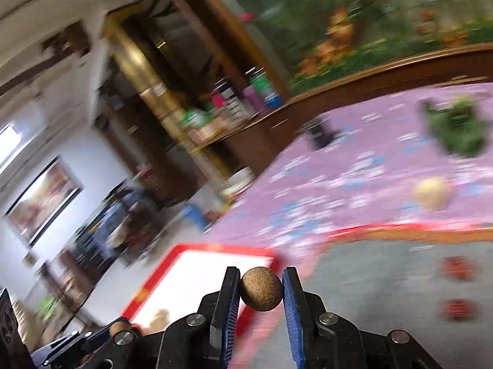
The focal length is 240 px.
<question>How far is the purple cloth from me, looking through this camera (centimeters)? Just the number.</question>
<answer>35.9</answer>
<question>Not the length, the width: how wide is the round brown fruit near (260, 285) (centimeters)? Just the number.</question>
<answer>2.0</answer>
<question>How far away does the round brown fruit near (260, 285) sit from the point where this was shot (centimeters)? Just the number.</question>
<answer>10.9</answer>
